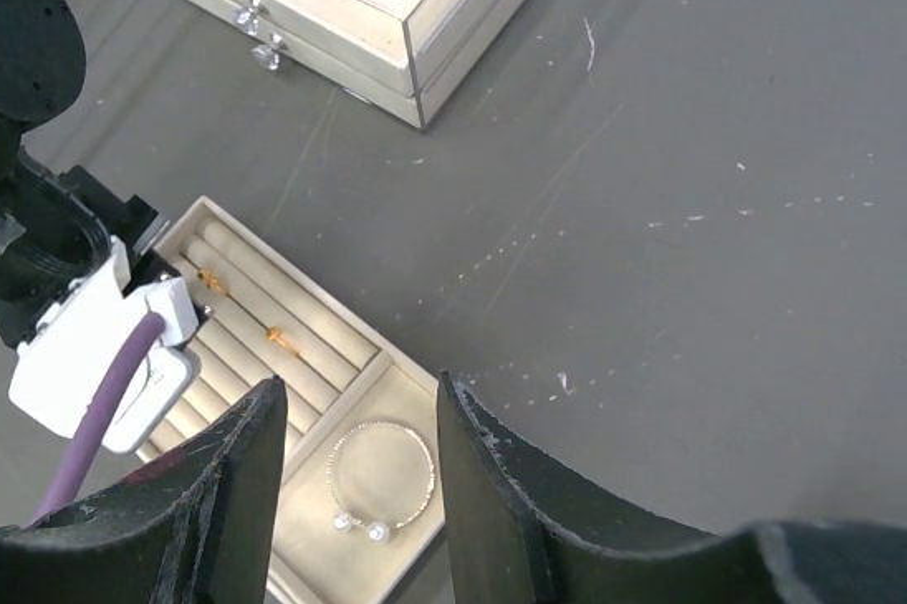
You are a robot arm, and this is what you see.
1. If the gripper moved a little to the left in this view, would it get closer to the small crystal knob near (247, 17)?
yes
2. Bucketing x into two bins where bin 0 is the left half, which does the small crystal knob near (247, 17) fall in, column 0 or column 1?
column 0
